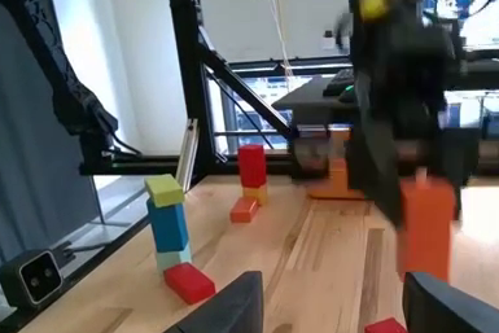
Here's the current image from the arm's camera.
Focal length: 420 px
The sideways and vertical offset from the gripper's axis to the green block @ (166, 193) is 14.4 centimetres to the left and 7.1 centimetres down.
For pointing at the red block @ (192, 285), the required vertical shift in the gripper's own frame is down.
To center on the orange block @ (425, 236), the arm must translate right.
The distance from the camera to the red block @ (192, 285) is 42.5 centimetres.
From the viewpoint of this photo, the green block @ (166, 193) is 41.9 centimetres away.
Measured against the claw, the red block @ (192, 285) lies left.
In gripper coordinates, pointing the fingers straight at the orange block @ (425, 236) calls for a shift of 6.5 centimetres to the right and 4.6 centimetres down.
